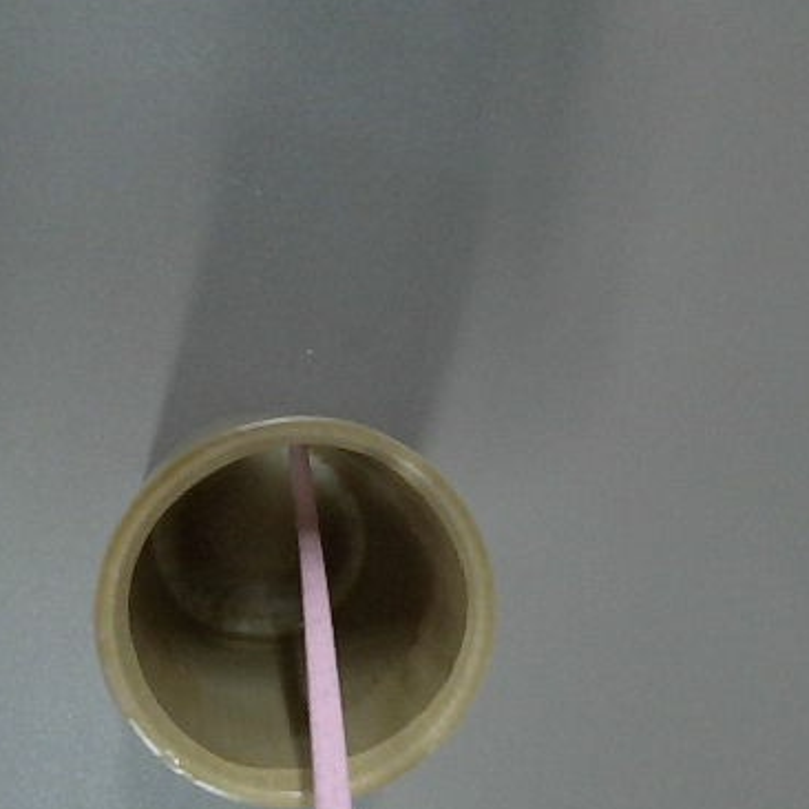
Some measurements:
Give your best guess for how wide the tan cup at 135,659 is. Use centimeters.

8.6 centimeters

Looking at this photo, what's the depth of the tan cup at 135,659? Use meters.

0.218 meters

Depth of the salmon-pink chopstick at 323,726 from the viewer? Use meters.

0.198 meters

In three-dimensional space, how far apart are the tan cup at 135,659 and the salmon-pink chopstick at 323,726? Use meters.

0.045 meters

